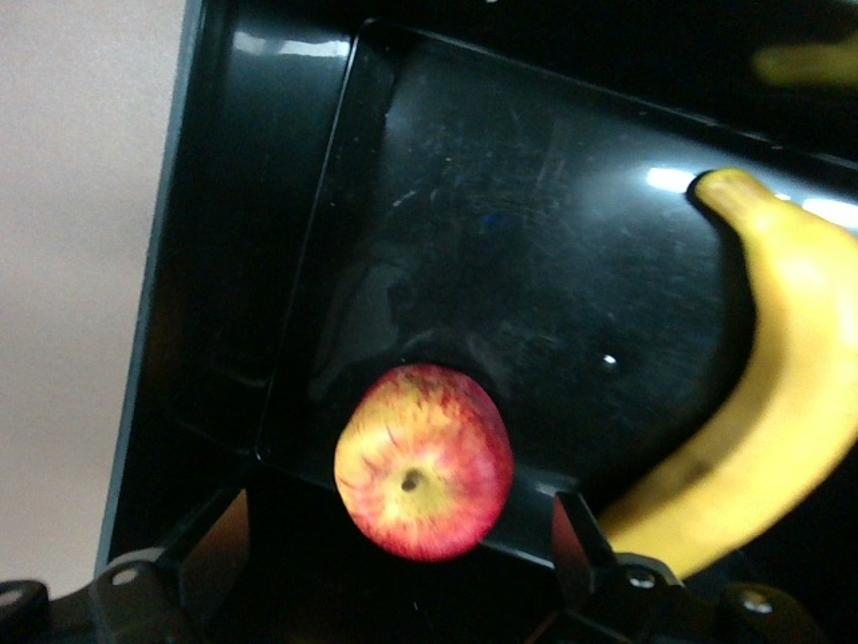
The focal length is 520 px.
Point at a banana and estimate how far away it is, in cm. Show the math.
Pixel: (778, 389)
Edge pixels: (704, 566), (804, 211)
Size in the image = sqrt((804 - 704)**2 + (566 - 211)**2) = 369 px
Real size ~ 14.4 cm
Depth = focal length * real size / size in the image = 520 * 14.4 / 369 = 20.3 cm
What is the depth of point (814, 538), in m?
0.24
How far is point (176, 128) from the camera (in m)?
0.14
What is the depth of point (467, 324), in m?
0.24
